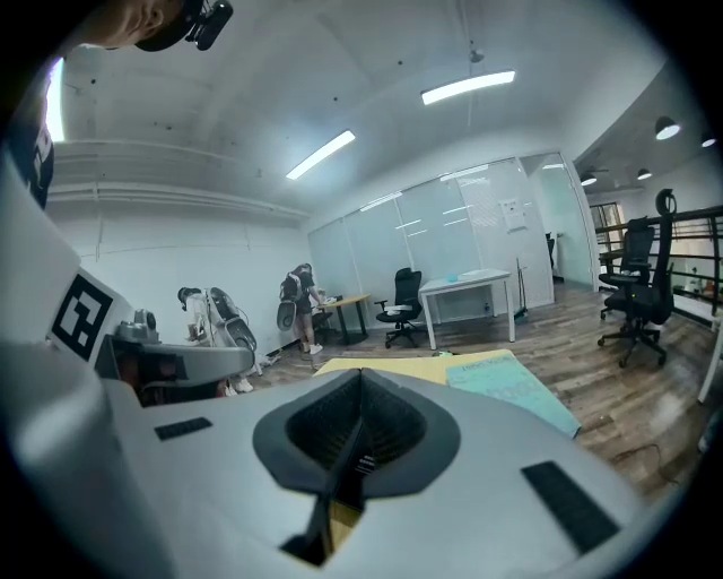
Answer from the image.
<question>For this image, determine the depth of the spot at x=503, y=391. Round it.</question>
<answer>Around 0.2m.</answer>
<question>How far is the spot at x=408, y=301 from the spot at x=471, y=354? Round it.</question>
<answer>Around 1.9m.</answer>
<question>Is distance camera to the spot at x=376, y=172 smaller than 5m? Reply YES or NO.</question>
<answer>YES.</answer>
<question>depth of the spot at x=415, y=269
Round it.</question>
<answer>Around 2.8m.</answer>
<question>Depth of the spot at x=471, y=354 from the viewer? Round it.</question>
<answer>Around 0.4m.</answer>
